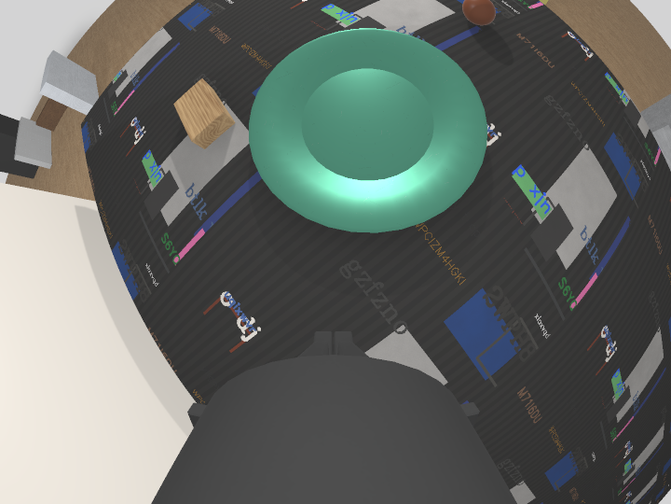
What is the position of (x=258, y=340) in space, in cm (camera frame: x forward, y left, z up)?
(22.3, 7.0, -8.0)

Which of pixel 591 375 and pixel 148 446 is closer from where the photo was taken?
pixel 591 375

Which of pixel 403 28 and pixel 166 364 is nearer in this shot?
pixel 403 28

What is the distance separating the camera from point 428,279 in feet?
0.669

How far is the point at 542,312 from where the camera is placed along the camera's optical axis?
18.7cm

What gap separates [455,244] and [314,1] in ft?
1.090

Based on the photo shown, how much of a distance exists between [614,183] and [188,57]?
55.2 cm

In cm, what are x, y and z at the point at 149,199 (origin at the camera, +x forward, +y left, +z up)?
(24.6, 21.3, 6.0)

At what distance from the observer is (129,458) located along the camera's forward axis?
211 mm

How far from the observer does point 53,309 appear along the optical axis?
0.800 feet

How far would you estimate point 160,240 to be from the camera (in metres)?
0.242

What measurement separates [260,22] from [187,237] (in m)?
0.278

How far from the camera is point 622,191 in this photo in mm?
169

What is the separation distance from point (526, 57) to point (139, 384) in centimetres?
73.1

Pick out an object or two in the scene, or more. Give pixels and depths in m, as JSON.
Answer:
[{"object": "plate", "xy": [368, 131], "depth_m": 0.209}, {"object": "ball", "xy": [479, 11], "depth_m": 0.169}, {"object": "block", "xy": [203, 114], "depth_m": 0.210}]

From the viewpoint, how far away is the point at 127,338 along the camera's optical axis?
366 mm

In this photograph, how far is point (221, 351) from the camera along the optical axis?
0.229 m

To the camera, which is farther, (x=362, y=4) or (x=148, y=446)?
(x=148, y=446)
